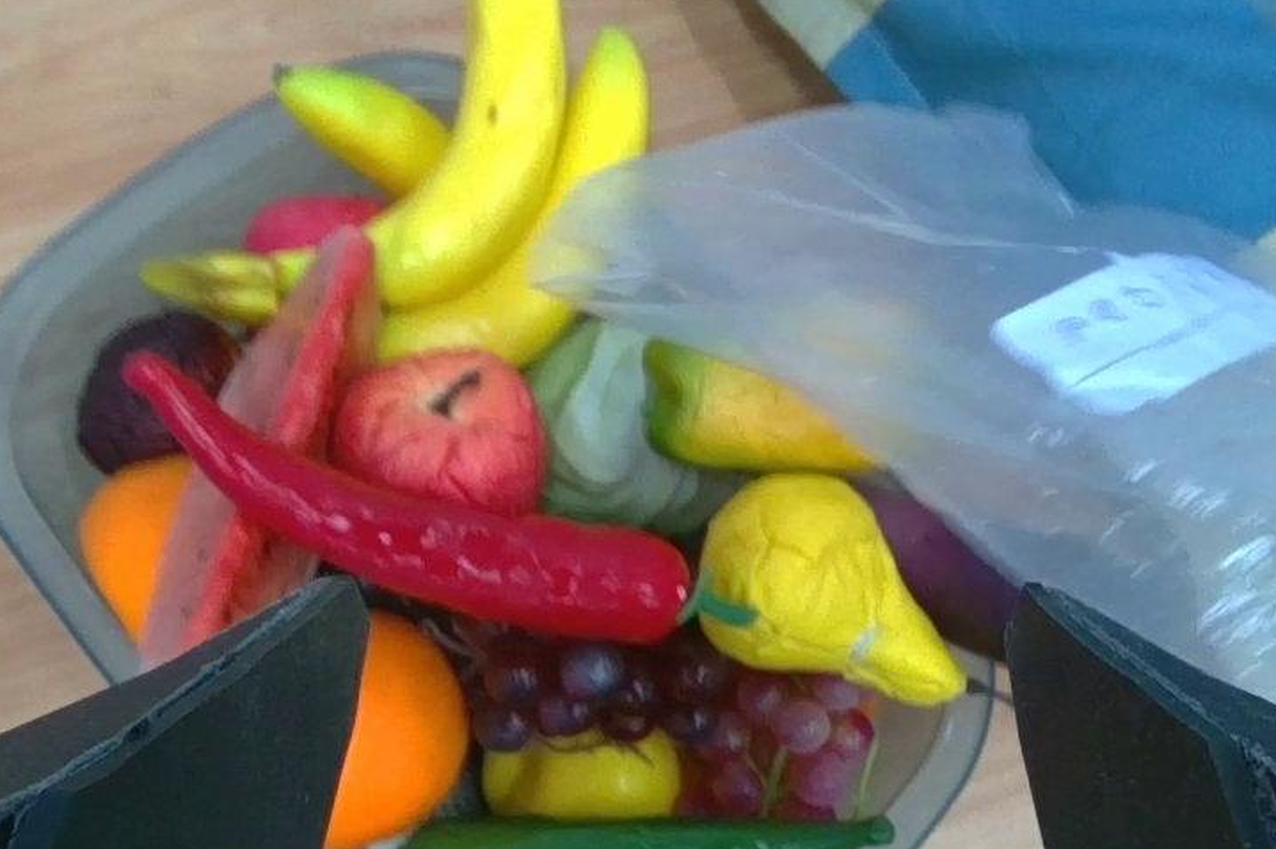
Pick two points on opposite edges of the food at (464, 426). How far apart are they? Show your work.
Actual span ~ 6.2 cm
Edges: (342, 400), (543, 443)
Span in the image = sqrt((543 - 342)**2 + (443 - 400)**2) = 206 px
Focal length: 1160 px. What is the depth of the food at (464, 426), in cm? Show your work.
Distance from the camera = focal length * actual span / span in the image = 1160 * 6.2 / 206 = 34.9 cm
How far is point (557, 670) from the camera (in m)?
0.35
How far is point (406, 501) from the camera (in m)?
0.32
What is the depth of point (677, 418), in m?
0.36
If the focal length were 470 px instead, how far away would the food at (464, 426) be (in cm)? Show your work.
Distance from the camera = focal length * actual span / span in the image = 470 * 6.2 / 206 = 14.1 cm
